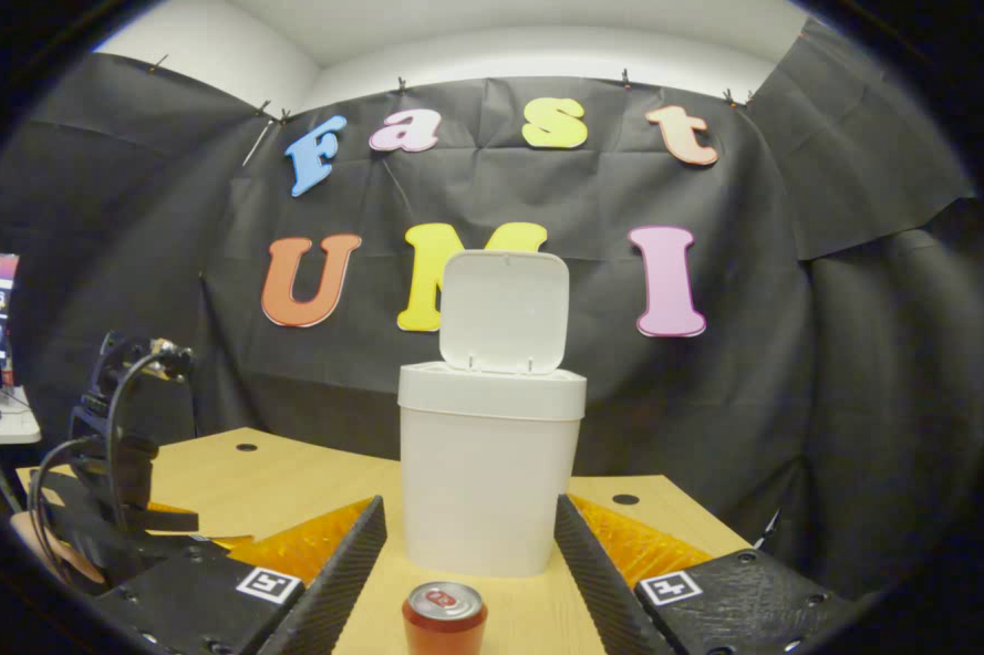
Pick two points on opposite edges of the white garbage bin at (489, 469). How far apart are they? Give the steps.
Actual size ≈ 18.9 cm
Edge pixels: (401, 413), (583, 413)
Size in pixels = 583 - 401 = 182 px
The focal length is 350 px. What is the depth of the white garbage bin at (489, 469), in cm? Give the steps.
Depth = focal length × actual size / size in pixels = 350 × 18.9 / 182 = 36.3 cm
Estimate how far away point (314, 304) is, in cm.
87.1
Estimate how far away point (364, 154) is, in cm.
90.6
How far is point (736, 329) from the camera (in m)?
0.678
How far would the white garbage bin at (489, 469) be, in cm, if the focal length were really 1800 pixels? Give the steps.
Depth = focal length × actual size / size in pixels = 1800 × 18.9 / 182 = 186.9 cm
